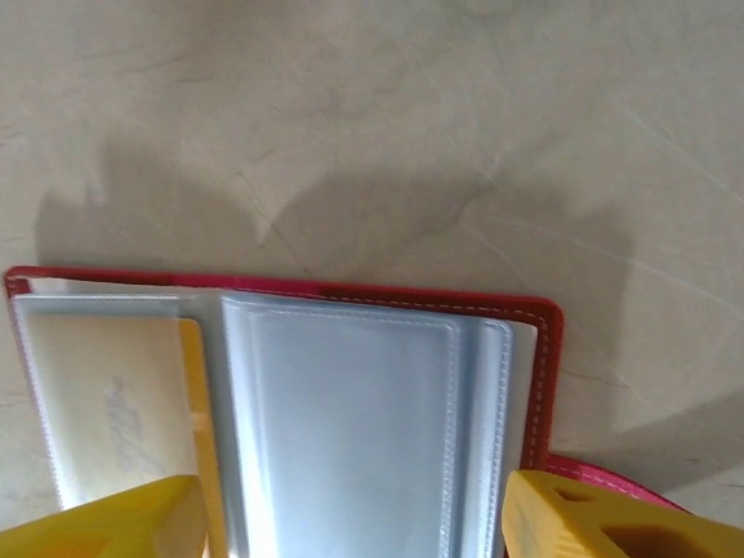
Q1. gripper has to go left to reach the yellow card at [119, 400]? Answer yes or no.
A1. Yes.

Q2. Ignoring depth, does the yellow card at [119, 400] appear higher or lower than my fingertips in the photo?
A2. Higher.

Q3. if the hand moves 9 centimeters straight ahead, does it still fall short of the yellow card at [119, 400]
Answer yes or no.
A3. No.

